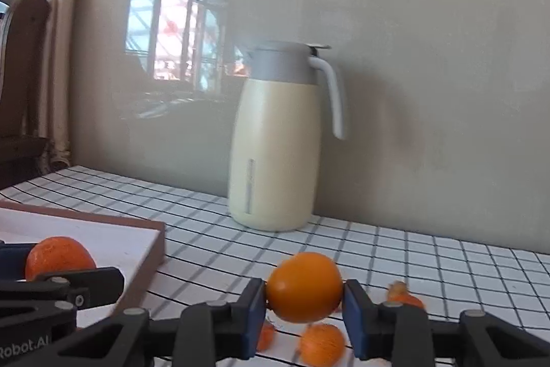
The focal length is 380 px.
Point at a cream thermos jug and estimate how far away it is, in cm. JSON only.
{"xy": [278, 129], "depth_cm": 52.9}
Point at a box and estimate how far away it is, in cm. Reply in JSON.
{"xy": [128, 244], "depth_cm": 43.6}
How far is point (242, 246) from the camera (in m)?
0.52
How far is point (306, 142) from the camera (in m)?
0.55
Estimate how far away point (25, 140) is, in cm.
66.8
